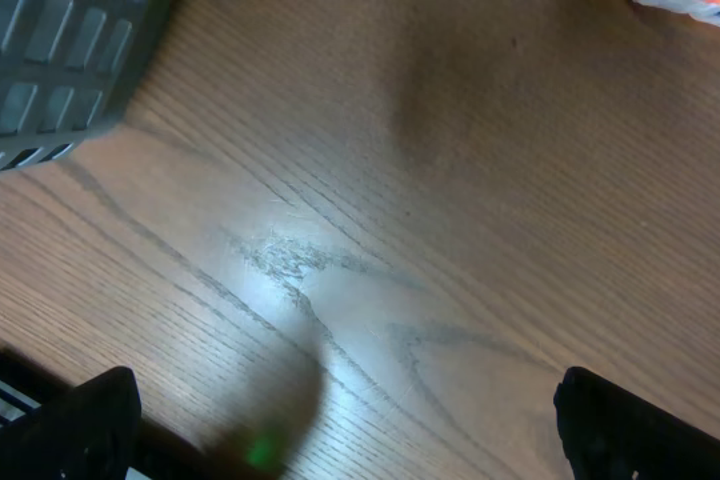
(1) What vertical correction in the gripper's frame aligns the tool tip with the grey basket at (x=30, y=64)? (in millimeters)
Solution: up by 61mm
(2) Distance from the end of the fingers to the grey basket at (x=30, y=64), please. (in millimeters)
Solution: 164mm
